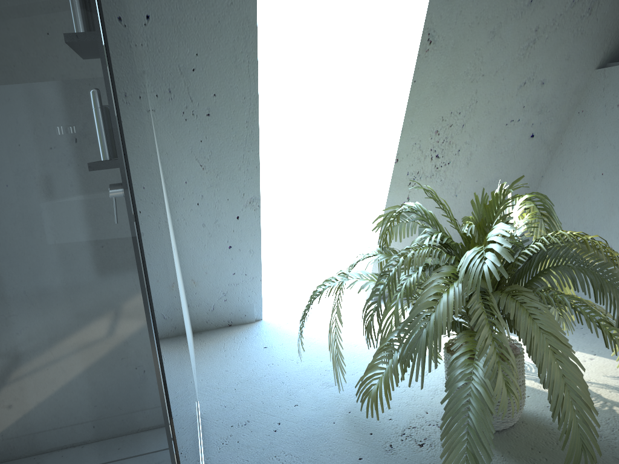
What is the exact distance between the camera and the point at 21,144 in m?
0.71

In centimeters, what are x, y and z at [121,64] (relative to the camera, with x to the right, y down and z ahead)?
(-35, -31, 98)

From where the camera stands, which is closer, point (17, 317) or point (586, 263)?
point (17, 317)

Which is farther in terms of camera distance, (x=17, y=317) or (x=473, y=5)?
(x=473, y=5)

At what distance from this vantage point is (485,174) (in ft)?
9.31

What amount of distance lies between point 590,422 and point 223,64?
1.67 metres

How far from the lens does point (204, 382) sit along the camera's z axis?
8.23 ft

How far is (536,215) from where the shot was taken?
6.41 ft

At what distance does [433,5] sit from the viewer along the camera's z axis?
206 centimetres

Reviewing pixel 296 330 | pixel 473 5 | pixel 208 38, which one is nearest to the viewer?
pixel 208 38

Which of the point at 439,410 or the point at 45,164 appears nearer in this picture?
the point at 45,164

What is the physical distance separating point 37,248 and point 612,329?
153 cm

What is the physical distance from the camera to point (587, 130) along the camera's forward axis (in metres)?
2.61

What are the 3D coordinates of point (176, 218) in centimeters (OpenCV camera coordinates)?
(-62, -6, 250)

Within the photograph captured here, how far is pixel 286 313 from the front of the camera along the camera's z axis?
3.33 metres

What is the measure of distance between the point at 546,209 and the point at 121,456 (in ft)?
5.42

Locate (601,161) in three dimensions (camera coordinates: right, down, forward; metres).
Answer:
(1.39, -0.34, 2.56)

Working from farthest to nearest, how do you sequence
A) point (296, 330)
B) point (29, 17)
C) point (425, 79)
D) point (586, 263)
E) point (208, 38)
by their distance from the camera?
point (296, 330), point (425, 79), point (208, 38), point (586, 263), point (29, 17)

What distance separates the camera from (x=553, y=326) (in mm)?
1501

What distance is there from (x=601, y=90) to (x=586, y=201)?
1.79 ft

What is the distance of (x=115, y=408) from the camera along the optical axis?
2.72ft

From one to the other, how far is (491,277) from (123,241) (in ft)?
4.63

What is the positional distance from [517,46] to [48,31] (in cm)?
207
